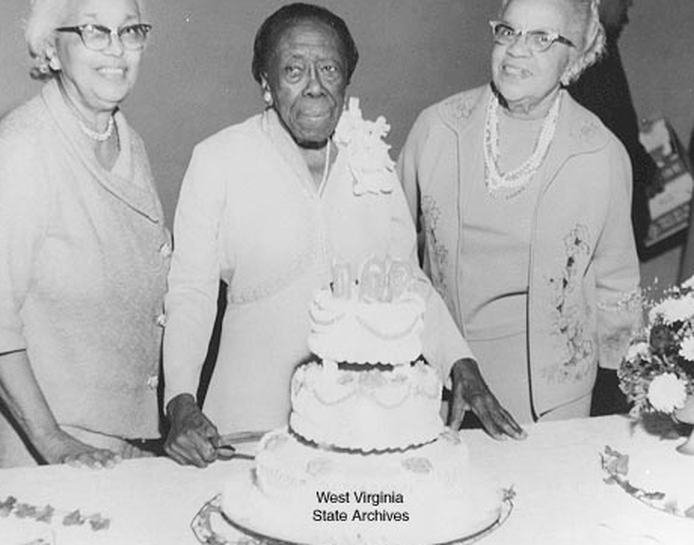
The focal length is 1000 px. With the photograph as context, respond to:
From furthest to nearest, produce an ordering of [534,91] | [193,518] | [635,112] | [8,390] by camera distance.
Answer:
[635,112] > [534,91] > [8,390] > [193,518]

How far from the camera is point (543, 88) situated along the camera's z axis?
3182 mm

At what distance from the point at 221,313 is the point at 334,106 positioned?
1.70 metres

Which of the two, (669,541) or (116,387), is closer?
(669,541)

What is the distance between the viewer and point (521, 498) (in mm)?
2215

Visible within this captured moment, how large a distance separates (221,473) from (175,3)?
7.81 ft

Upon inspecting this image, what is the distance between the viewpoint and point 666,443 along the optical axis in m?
2.62

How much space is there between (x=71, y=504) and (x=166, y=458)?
0.30 metres

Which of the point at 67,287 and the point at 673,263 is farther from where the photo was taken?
the point at 673,263

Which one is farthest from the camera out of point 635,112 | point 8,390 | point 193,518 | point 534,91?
point 635,112

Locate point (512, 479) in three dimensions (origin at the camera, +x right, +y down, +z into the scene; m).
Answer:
(0.38, 0.47, 2.33)

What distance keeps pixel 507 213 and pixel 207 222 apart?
1028 mm

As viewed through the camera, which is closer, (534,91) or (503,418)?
(503,418)

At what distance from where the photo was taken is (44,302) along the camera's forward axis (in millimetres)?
2648

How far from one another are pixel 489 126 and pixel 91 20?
1313mm

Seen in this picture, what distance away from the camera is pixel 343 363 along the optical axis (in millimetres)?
2064

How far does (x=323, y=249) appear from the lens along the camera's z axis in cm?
280

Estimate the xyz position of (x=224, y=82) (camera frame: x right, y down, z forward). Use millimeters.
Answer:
(-517, -800, 4169)

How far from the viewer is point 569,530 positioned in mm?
2076

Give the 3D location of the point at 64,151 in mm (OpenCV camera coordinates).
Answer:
(-750, -320, 2619)

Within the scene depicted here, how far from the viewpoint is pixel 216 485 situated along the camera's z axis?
2232 mm

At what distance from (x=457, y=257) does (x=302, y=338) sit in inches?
27.0

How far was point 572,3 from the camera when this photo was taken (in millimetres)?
3192
